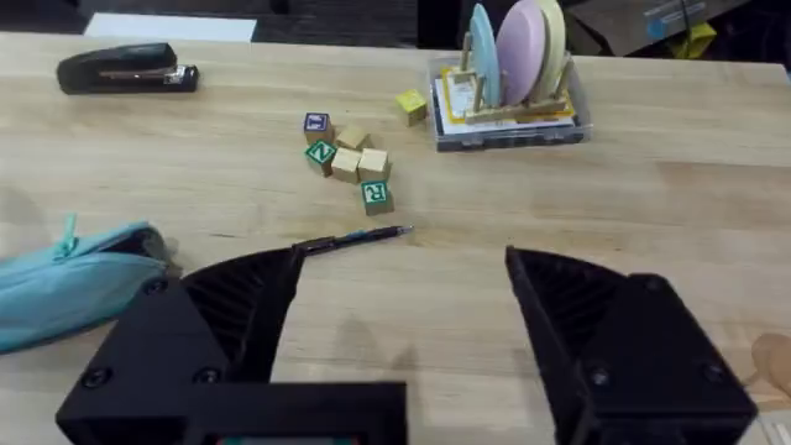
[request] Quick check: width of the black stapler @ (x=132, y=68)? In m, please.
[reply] 0.064 meters
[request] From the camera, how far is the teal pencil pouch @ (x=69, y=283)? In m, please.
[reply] 0.425 meters
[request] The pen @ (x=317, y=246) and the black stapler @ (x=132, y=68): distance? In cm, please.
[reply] 36.0 centimeters
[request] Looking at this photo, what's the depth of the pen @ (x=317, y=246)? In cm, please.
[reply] 51.6 centimeters
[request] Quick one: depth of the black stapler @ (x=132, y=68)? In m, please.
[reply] 0.602 meters
